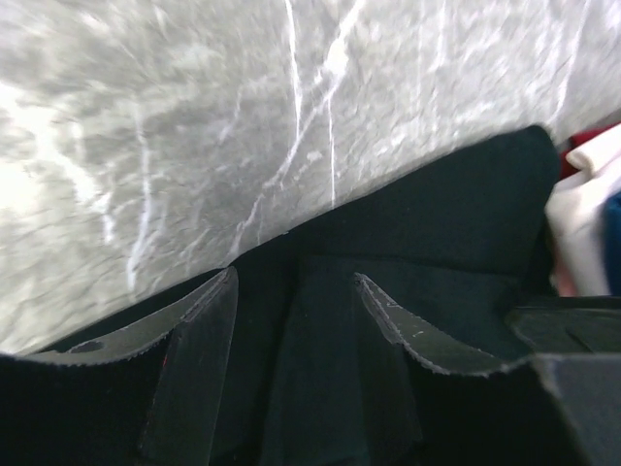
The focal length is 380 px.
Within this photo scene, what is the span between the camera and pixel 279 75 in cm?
19.0

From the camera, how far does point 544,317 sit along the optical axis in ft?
0.728

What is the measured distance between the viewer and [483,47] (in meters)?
0.256

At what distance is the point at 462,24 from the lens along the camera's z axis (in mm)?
244

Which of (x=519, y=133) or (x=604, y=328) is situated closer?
(x=604, y=328)

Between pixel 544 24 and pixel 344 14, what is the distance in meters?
0.184

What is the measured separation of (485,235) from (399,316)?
18.5 cm

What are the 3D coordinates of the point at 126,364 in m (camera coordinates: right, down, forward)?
(-0.030, 0.021, 0.062)

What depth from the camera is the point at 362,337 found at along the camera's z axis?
0.401 ft

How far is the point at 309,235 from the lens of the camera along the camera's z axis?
204 mm

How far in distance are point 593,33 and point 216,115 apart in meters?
0.335

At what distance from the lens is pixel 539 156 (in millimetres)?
263

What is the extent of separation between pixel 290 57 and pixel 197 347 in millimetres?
152

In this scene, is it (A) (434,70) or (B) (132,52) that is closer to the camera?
(B) (132,52)

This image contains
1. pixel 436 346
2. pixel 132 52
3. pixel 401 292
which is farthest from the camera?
pixel 401 292

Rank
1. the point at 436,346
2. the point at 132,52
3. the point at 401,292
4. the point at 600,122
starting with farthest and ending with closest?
1. the point at 600,122
2. the point at 401,292
3. the point at 132,52
4. the point at 436,346

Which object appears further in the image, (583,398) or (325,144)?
(325,144)

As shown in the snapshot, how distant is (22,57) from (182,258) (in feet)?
0.323

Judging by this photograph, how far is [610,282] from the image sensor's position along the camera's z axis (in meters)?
0.283

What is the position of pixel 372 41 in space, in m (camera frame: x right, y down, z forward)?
(0.036, -0.110, 0.213)

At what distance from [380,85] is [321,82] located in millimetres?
40

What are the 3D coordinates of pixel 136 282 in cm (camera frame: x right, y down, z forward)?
(-7.8, 2.1, 17.0)

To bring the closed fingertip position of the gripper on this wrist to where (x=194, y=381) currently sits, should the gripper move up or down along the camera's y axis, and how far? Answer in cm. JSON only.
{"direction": "down", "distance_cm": 2.0}

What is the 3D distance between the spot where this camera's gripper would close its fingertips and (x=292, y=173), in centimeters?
7.2

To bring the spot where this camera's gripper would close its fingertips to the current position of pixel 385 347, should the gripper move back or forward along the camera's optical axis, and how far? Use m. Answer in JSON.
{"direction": "back", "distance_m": 0.064}

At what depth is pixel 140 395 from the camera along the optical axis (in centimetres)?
6.7

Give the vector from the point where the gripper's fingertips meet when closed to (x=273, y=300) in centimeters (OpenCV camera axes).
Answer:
(-1.3, 1.6, 4.9)
